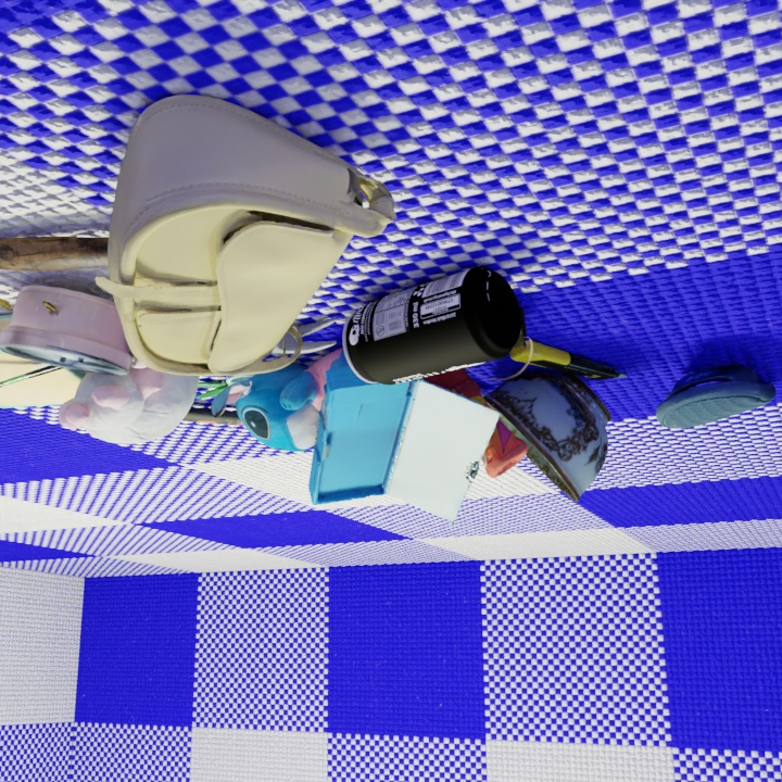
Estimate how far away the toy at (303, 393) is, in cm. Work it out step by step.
Edges: (250, 433), (406, 385)
Actual span ≈ 17.6 cm
Span in the image = sqrt((406 - 250)^2 + (433 - 385)^2) = 163 px
Focal length ≈ 1000 px
Depth = focal length * actual span / span in the image = 1000 * 17.6 / 163 = 108.0 cm
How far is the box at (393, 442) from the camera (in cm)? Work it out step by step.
Edges: (315, 448), (486, 448)
Actual span ≈ 17.9 cm
Span in the image = 486 - 315 = 171 px
Depth = focal length * actual span / span in the image = 1000 * 17.9 / 171 = 104.7 cm
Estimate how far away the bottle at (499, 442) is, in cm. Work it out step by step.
Edges: (448, 371), (511, 468)
Actual span ≈ 12.4 cm
Span in the image = sqrt((511 - 448)^2 + (468 - 371)^2) = 116 px
Depth = focal length * actual span / span in the image = 1000 * 12.4 / 116 = 106.9 cm
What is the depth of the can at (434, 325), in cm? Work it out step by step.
Edges: (344, 353), (520, 305)
Actual span ≈ 16.1 cm
Span in the image = sqrt((520 - 344)^2 + (353 - 305)^2) = 182 px
Depth = focal length * actual span / span in the image = 1000 * 16.1 / 182 = 88.5 cm
